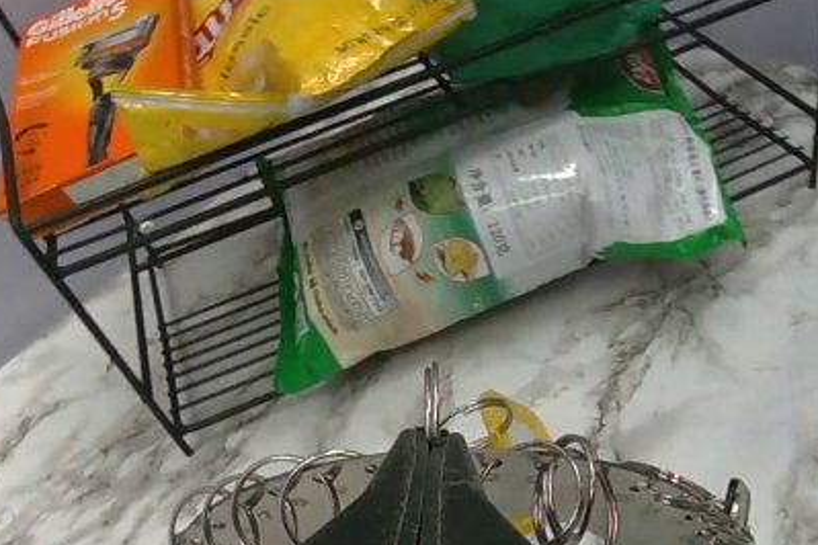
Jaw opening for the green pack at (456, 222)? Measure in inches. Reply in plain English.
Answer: To grasp the green pack at (456, 222), the gripper must open about 3.9 inches.
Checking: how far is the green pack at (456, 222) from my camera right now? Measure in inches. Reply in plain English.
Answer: From where the picture was taken, the green pack at (456, 222) is about 16.4 inches away.
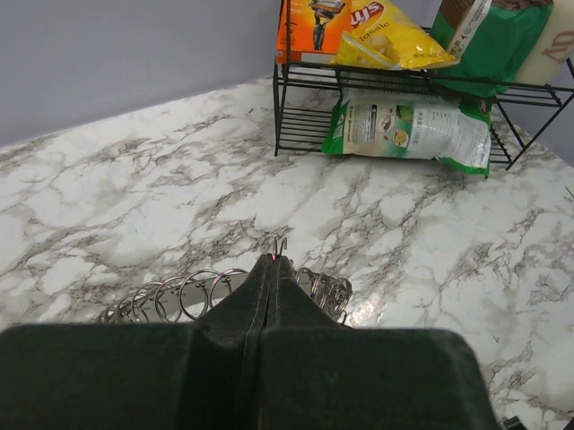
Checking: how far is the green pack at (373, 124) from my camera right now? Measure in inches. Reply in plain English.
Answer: From where the picture was taken, the green pack at (373, 124) is about 20.8 inches away.
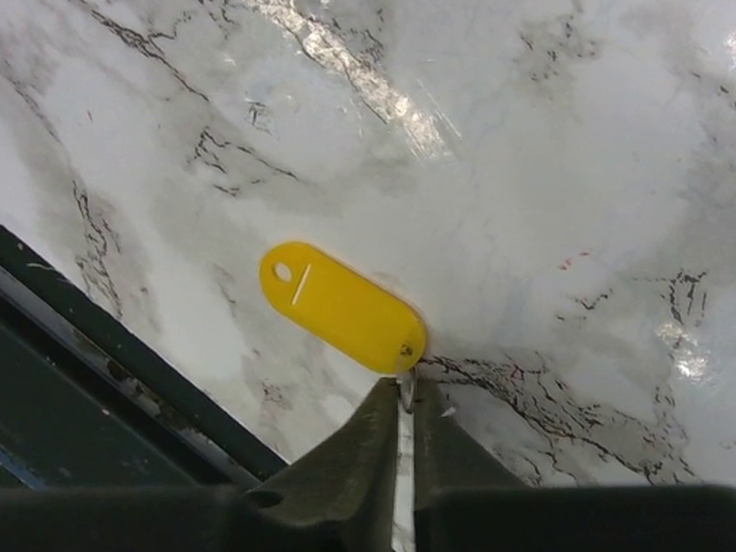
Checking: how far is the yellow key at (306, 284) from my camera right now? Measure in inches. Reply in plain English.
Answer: From where the picture was taken, the yellow key at (306, 284) is about 6.0 inches away.
